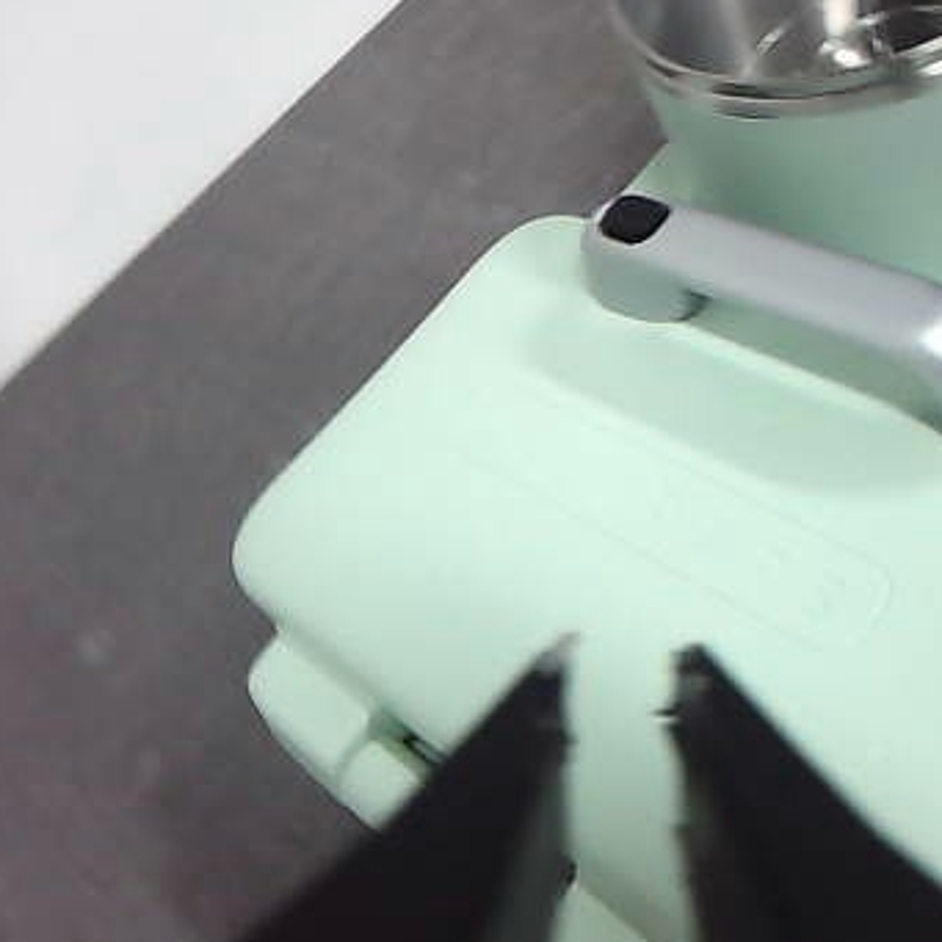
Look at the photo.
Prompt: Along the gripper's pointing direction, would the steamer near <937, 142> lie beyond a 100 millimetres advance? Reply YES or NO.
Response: YES

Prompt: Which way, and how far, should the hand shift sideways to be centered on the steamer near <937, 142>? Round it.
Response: Lining my fingers up with the steamer near <937, 142> takes a sideways move of 8 centimetres right.

